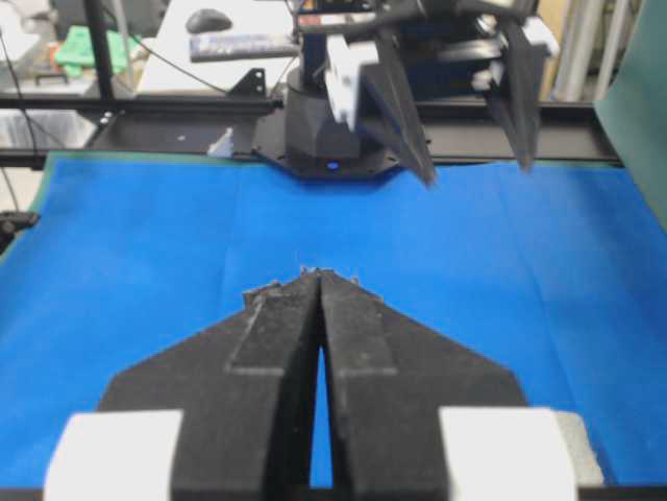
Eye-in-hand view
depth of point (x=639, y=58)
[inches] 32.2 inches
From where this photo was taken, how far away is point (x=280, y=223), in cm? 70.0 centimeters
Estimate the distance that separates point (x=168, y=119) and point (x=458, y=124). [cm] 38.8 centimeters
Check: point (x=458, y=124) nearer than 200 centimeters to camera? yes
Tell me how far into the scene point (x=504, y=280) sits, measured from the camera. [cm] 63.5 centimeters
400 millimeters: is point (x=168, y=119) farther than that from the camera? yes
